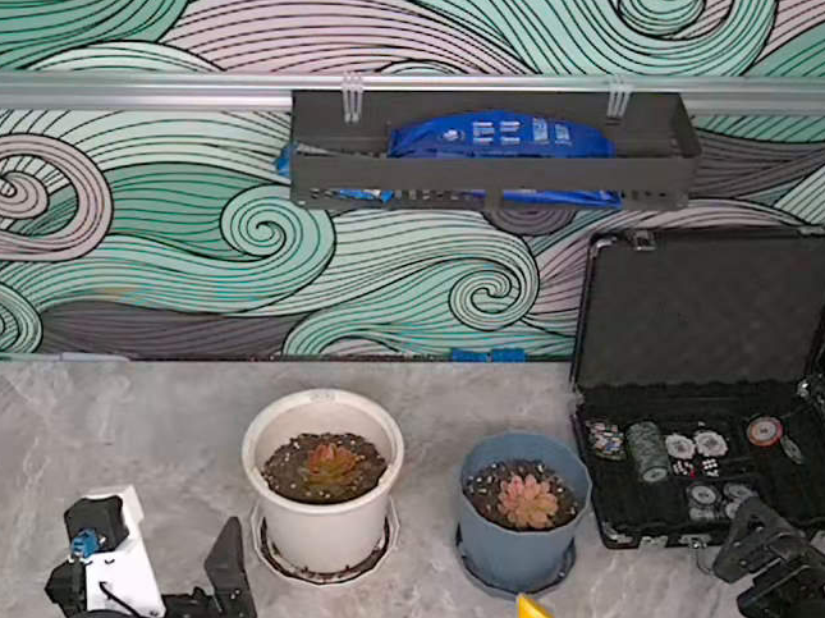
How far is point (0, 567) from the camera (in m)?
1.029
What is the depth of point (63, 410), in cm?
118.3
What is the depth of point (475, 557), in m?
0.999
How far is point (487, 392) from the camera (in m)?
1.211
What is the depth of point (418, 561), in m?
1.038
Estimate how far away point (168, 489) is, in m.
1.102
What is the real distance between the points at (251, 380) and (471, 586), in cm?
41.1
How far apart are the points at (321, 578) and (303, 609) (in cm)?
4.2
